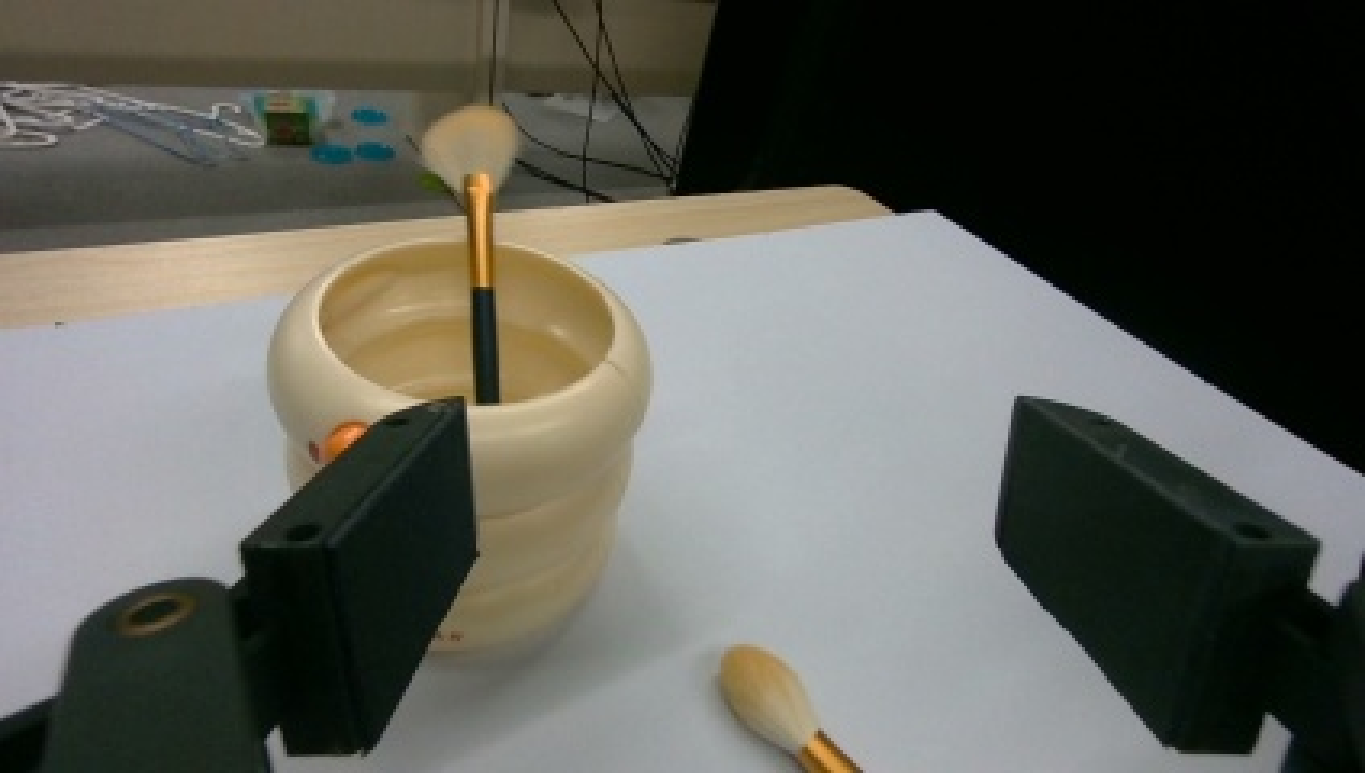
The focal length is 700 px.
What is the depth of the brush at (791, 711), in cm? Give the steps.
Physical size ≈ 1.6 cm
Edge pixels: (767, 736), (806, 697)
Apparent size = sqrt((806 - 767)^2 + (736 - 697)^2) = 55 px
Distance = focal length * physical size / apparent size = 700 * 1.6 / 55 = 20.4 cm
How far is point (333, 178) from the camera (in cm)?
178.1
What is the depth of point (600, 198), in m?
1.948
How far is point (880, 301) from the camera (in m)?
0.464
